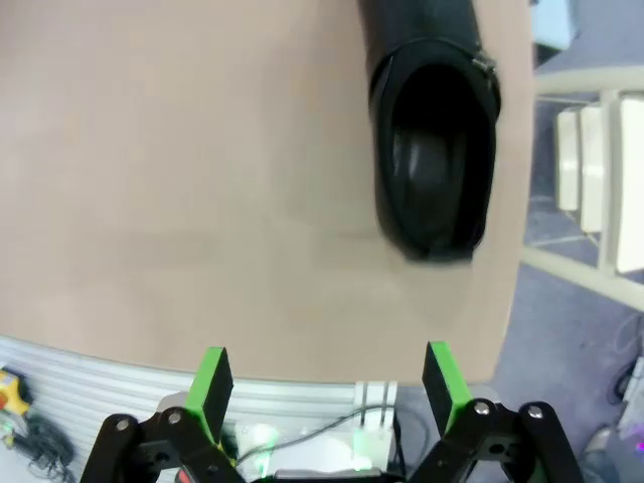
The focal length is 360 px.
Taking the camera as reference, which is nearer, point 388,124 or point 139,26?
point 388,124

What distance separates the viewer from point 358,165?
0.270m

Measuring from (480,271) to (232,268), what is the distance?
21.0 centimetres

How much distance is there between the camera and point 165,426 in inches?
3.45

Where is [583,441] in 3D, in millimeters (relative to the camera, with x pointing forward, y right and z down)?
(1445, 1479, 1076)

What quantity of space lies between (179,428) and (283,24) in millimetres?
268

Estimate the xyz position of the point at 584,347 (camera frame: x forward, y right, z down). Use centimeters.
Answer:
(127.4, 117.6, 43.7)

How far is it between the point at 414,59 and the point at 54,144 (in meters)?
0.327

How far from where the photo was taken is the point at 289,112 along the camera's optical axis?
261 mm

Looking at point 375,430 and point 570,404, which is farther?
point 570,404

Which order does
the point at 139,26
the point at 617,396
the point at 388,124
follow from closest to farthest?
the point at 388,124, the point at 139,26, the point at 617,396

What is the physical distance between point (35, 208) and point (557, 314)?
5.259 feet

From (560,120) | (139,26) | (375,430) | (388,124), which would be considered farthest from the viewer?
(560,120)

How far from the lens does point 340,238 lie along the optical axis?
288 mm

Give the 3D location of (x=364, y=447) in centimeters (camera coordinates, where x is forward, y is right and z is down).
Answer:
(50.2, 7.0, 30.5)

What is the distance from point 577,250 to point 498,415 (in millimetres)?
1372

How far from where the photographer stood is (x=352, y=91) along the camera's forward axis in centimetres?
25.3

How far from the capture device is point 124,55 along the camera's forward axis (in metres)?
0.252

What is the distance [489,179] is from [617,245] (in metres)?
0.516

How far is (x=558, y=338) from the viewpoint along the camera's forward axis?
1.268 meters

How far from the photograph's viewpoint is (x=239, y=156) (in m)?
0.274

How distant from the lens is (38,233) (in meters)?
0.308

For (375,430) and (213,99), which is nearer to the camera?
(213,99)
